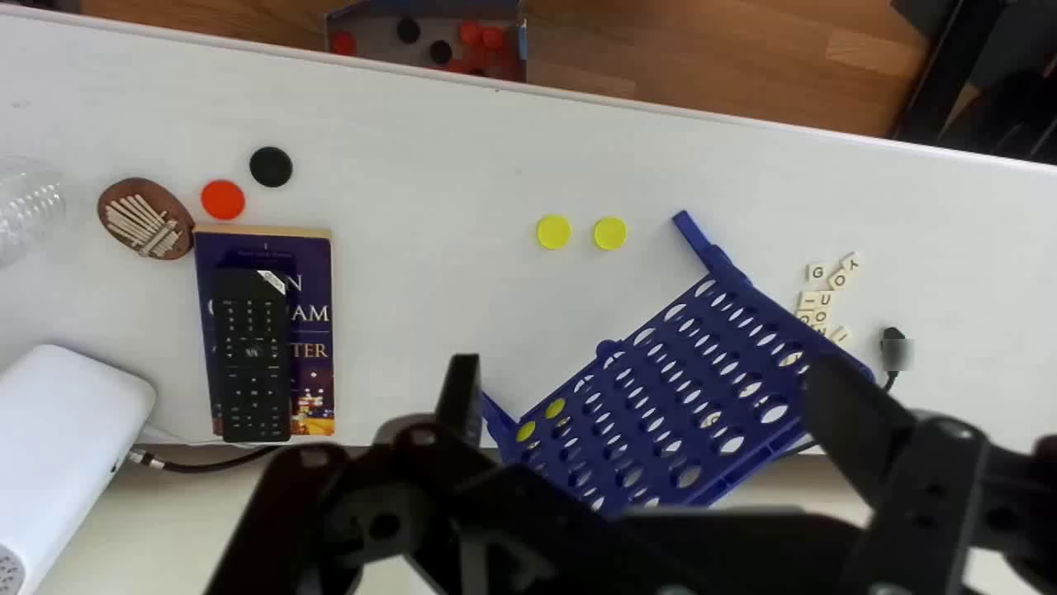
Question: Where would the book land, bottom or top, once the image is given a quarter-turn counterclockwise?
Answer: bottom

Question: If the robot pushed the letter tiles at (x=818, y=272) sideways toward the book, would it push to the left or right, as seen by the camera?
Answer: left

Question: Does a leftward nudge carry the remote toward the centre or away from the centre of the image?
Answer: away from the centre

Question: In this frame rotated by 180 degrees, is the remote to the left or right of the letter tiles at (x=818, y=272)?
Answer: right

